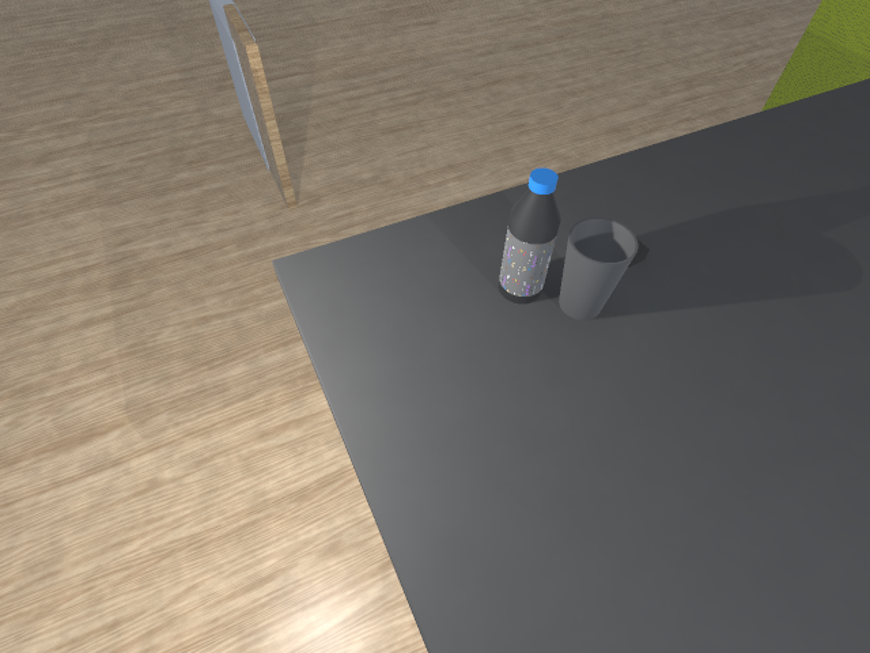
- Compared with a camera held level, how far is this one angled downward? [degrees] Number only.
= 53
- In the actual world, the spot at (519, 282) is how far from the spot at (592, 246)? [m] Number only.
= 0.10
